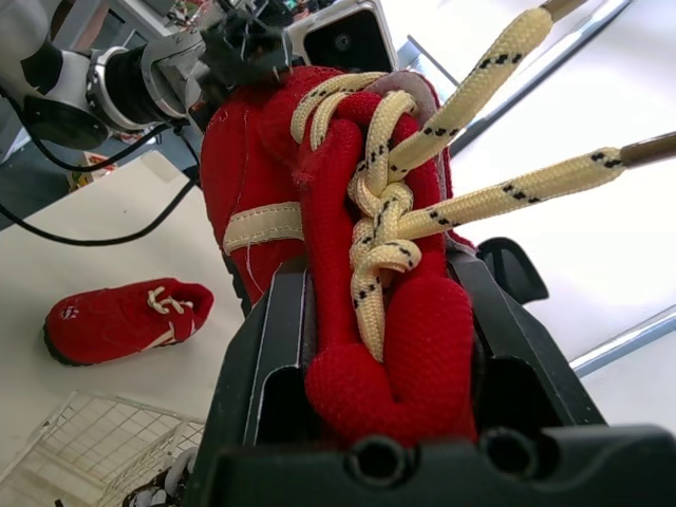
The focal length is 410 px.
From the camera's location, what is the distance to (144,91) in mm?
319

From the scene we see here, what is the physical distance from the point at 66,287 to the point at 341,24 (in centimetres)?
40.8

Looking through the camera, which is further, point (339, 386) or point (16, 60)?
point (16, 60)

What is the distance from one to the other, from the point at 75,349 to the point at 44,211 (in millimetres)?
190

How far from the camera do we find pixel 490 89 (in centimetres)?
6.4

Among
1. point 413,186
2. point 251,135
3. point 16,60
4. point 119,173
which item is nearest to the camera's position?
point 413,186

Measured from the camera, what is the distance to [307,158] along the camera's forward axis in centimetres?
8.5

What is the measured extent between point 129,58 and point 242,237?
0.289 metres

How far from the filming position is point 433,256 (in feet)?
0.236

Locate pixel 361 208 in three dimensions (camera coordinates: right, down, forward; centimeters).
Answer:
(0.3, -0.9, 7.6)

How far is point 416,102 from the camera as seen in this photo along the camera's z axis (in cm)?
8.3

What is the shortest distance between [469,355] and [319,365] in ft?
0.074

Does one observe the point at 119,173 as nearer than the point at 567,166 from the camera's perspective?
No

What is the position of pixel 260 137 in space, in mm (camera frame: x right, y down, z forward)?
(-23, -33, 115)

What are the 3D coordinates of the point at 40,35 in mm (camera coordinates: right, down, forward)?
(-226, -164, 301)

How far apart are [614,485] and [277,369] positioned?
1.82 inches

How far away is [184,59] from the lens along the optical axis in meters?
0.279

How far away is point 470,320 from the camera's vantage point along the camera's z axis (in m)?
0.063

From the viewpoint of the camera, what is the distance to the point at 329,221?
0.250 ft

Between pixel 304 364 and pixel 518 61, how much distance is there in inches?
2.22

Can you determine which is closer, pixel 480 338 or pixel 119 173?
pixel 480 338

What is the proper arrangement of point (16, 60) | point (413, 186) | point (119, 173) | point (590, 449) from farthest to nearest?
1. point (119, 173)
2. point (16, 60)
3. point (413, 186)
4. point (590, 449)

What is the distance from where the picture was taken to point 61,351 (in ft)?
1.191
